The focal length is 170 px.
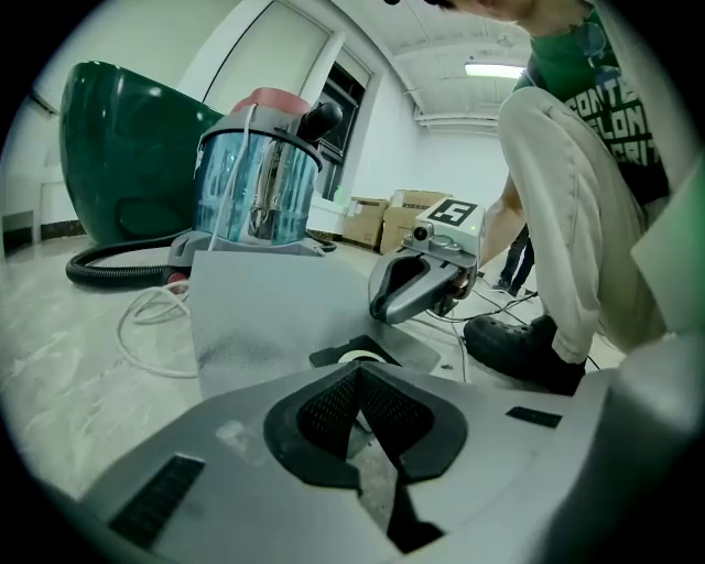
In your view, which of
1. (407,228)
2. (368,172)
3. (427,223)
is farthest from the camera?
(368,172)

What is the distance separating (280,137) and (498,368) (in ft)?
1.884

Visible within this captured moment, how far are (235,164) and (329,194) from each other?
198.7cm

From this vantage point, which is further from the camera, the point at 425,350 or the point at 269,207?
the point at 269,207

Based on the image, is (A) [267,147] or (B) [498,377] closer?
(B) [498,377]

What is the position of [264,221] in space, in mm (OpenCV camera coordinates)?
(-180, -123, 300)

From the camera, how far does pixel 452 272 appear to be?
6.39 inches

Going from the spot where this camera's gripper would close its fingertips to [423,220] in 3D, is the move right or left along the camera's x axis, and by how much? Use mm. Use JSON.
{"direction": "right", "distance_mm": 83}

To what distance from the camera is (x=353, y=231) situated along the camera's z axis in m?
1.784

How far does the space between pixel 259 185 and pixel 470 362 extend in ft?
1.657

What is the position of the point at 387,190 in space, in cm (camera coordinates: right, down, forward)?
(48.7, -138.3, 225.5)

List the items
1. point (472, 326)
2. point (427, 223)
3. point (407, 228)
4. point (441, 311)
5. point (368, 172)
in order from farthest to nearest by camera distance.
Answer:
1. point (368, 172)
2. point (407, 228)
3. point (472, 326)
4. point (441, 311)
5. point (427, 223)

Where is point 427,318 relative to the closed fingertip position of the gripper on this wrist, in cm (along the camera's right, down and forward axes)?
(17.0, 3.4, 26.9)

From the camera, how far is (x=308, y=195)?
38.1cm

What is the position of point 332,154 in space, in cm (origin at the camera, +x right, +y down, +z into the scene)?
(-26.8, -155.0, 170.4)

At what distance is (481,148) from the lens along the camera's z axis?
1.879m

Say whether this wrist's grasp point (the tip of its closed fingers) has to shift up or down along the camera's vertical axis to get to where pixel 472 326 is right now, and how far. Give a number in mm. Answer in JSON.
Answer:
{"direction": "down", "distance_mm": 31}

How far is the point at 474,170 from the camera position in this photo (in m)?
2.041

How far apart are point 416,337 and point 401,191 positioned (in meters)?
1.508

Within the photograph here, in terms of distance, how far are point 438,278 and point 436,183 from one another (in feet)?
10.307

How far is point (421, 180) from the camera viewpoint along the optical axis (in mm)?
2567

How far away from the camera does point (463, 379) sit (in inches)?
7.69

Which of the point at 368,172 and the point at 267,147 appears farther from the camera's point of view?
the point at 368,172

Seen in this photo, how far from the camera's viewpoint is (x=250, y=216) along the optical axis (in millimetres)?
278

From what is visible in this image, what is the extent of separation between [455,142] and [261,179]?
11.499ft

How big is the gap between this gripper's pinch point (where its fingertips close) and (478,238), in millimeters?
171

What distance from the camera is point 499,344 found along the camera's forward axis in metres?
0.222
